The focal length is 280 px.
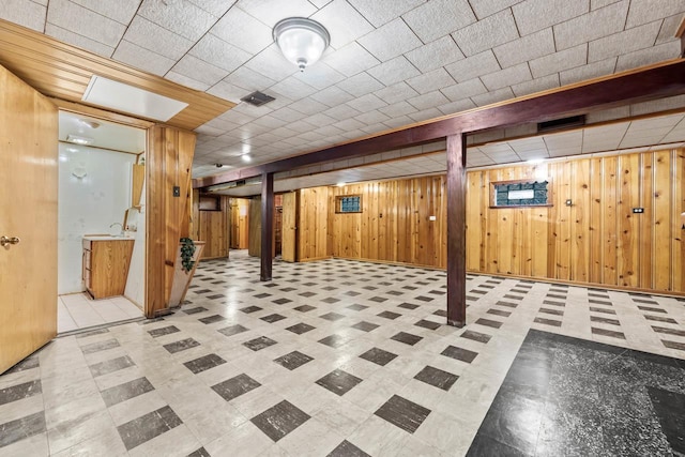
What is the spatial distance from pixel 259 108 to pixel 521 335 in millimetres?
4012

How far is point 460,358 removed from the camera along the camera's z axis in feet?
8.71

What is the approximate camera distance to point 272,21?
194 centimetres

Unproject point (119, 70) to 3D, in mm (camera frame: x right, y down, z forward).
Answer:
(-1975, -1402, 2516)

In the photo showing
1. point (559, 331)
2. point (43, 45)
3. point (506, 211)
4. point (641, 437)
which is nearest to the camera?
point (641, 437)

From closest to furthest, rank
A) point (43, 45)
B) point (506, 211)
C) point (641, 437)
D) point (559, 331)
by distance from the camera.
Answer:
point (641, 437) → point (43, 45) → point (559, 331) → point (506, 211)

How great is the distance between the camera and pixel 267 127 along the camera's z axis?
4.07 metres

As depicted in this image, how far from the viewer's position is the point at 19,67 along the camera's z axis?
2455mm

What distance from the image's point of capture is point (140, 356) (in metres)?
2.59

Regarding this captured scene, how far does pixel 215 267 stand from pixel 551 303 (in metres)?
7.76

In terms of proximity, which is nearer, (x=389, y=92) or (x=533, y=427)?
(x=533, y=427)

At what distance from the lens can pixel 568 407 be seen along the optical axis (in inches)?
76.5

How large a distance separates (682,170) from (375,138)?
5.48m

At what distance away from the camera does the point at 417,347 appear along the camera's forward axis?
9.42 feet

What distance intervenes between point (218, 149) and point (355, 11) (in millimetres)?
4149

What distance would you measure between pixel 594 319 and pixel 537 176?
3.60 meters

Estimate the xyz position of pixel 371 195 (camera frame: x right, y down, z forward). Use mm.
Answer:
(971, -1095, 9383)

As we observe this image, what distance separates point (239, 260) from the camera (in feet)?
31.0

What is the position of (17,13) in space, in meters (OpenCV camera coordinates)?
(-2.09, -1.38, 1.83)

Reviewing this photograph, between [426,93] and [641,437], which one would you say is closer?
[641,437]

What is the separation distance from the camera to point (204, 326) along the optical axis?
11.0 feet

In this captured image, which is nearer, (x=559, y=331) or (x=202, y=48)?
(x=202, y=48)

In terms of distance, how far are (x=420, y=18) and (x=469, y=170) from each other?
573cm
